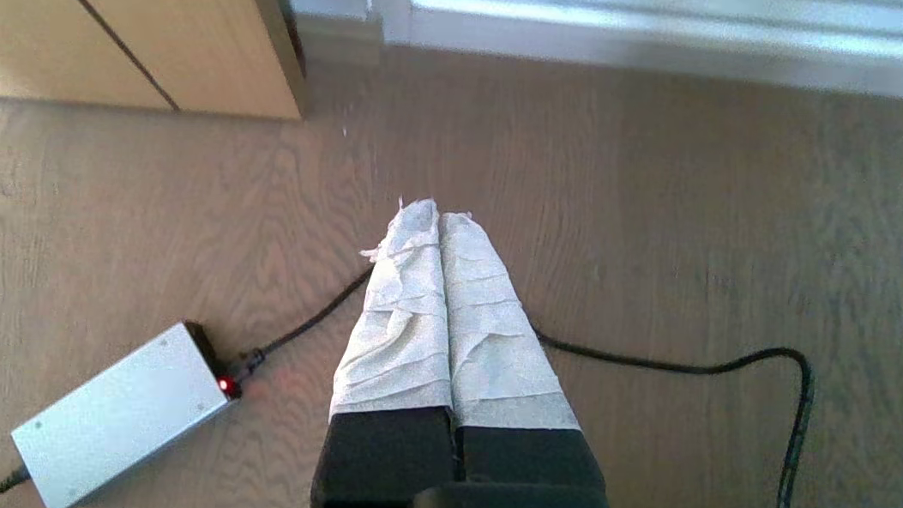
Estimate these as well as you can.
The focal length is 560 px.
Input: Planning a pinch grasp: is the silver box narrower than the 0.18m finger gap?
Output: Yes.
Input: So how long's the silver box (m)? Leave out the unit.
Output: 0.217
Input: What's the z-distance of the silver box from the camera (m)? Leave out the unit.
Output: 0.600
